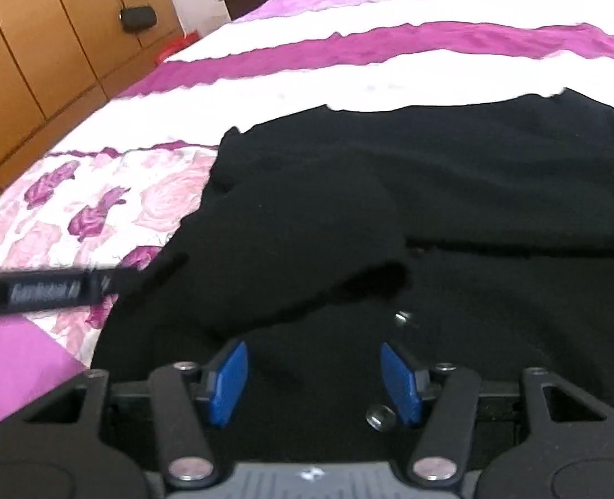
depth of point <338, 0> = 38.9 inches
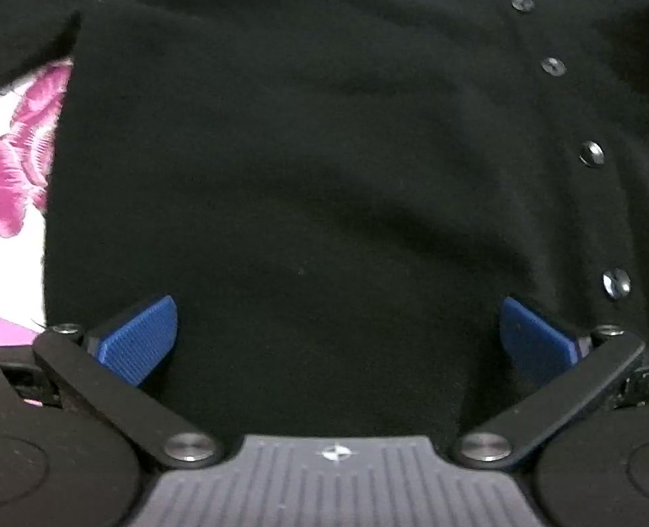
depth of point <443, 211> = 6.7 inches
